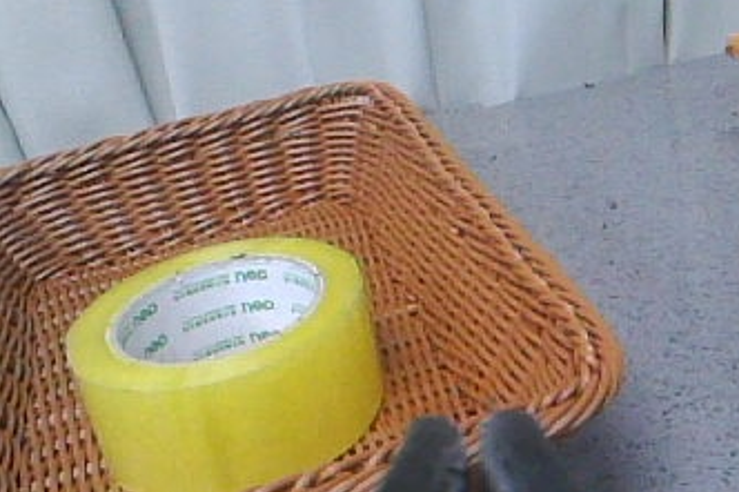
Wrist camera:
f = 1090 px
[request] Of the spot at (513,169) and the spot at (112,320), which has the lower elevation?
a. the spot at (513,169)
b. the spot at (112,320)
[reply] a. the spot at (513,169)
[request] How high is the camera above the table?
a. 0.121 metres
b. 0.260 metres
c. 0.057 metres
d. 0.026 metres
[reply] b. 0.260 metres
